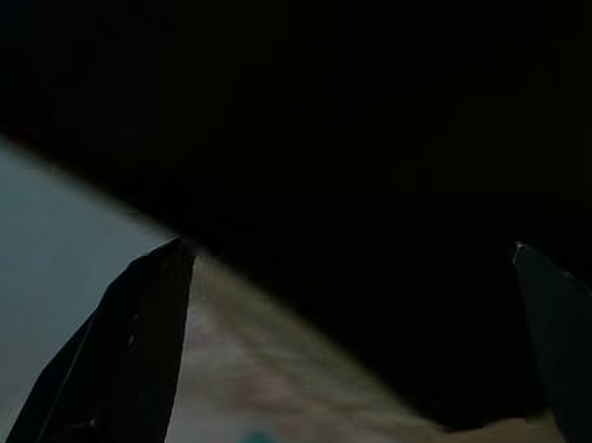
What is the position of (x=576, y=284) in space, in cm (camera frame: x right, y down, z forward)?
(4.6, 1.0, 9.0)

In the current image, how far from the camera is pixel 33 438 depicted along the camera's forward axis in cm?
6.9

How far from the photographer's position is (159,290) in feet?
0.31

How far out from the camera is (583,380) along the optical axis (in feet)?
0.29

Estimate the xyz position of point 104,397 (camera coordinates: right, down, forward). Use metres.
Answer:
(-0.025, 0.023, 0.072)

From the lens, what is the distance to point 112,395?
7.4 centimetres

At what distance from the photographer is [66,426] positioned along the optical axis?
69mm

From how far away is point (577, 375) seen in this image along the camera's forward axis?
0.09 metres

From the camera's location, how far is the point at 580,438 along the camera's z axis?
91mm

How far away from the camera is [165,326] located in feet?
0.32

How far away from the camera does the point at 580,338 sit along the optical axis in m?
0.09
